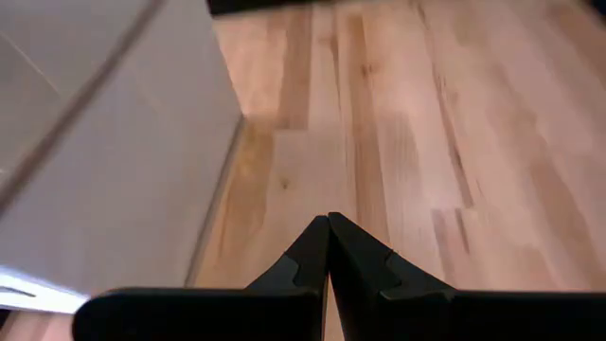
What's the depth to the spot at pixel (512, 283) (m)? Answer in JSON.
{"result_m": 0.264}
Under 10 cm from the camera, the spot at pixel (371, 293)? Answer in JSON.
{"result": true}
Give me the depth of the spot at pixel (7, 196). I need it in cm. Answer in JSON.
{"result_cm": 14.2}
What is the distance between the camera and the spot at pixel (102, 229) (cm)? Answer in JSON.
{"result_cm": 20.0}
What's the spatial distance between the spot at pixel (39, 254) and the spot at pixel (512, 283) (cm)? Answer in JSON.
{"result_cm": 34.1}
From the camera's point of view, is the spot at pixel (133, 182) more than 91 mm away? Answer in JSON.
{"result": true}
